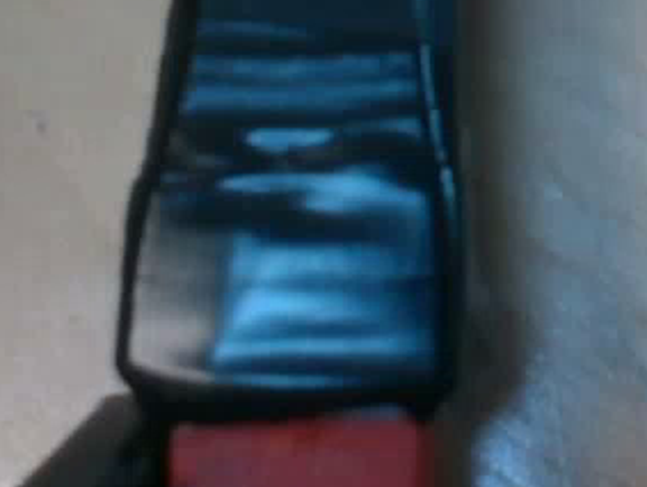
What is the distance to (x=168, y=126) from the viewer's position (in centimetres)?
11.0

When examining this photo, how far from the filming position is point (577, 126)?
5.41 inches

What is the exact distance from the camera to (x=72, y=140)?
146mm

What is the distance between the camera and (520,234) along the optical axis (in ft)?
0.448

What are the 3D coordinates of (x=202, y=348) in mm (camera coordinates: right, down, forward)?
(-9, 8, 110)

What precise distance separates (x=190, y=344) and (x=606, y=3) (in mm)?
58

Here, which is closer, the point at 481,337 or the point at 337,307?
the point at 337,307

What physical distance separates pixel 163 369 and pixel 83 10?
5.3 centimetres

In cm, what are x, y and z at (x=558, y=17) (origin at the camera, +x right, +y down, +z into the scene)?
(2.4, -2.3, 14.0)

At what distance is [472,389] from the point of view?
0.442 ft

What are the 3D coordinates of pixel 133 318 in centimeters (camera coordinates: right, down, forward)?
(-1.5, 0.6, 11.1)

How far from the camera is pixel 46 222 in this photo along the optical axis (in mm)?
145

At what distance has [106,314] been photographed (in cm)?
14.2

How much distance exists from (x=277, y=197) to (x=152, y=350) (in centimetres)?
1.6

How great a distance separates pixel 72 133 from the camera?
146 mm

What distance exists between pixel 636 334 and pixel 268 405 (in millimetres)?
42

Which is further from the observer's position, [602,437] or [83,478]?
[602,437]

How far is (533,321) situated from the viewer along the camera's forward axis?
13.5cm

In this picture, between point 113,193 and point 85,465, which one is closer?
point 85,465

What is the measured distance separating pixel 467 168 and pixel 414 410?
0.038 m

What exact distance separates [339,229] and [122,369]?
0.020m
